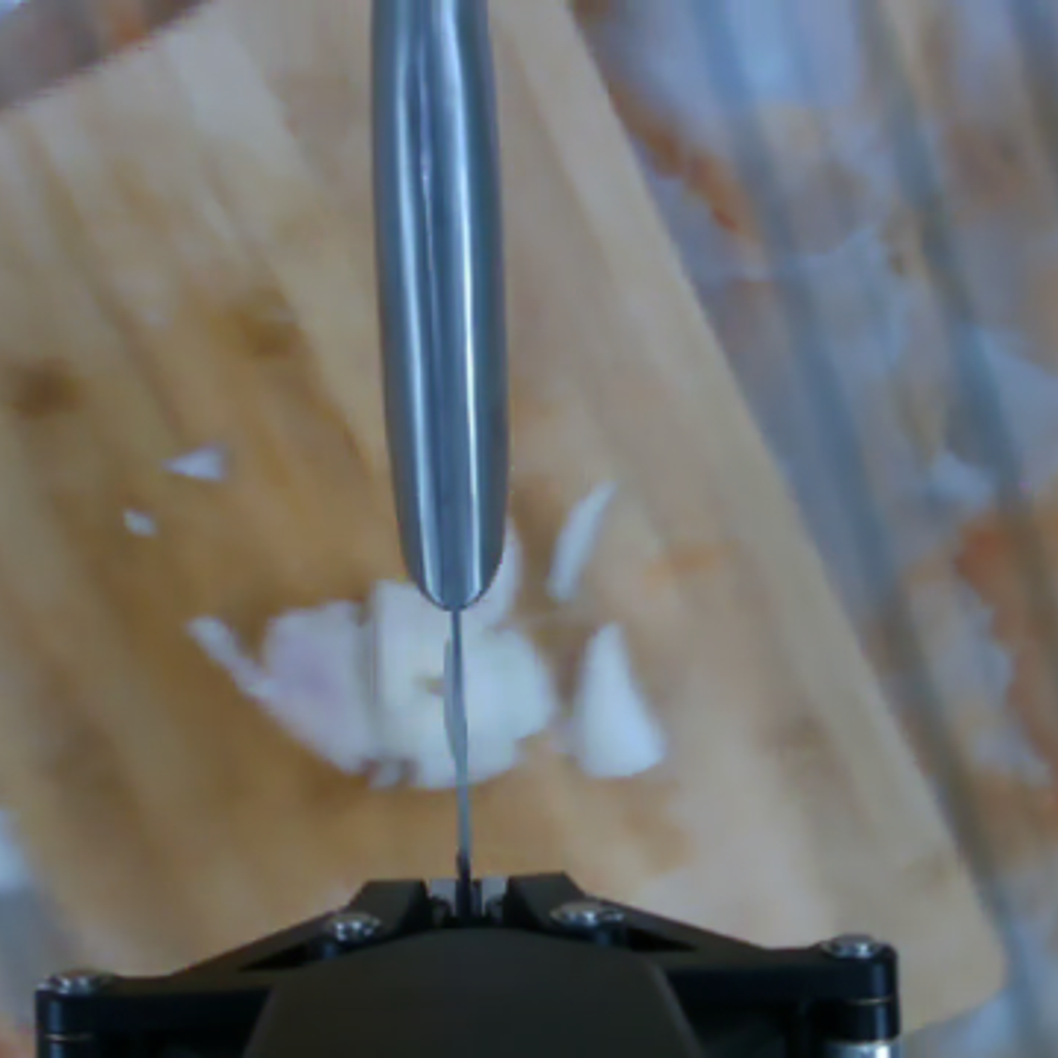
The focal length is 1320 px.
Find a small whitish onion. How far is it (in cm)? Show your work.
Pixel: (615, 733)
Endpoints: (585, 663), (630, 775)
Span in pixels = √((630 − 585)² + (775 − 663)²) = 121 px
True span ≈ 3.4 cm
Depth = focal length × true span / span in pixels = 1320 × 3.4 / 121 = 37.1 cm
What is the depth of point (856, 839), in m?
0.375
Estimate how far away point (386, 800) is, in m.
0.372
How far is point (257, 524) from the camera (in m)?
0.360
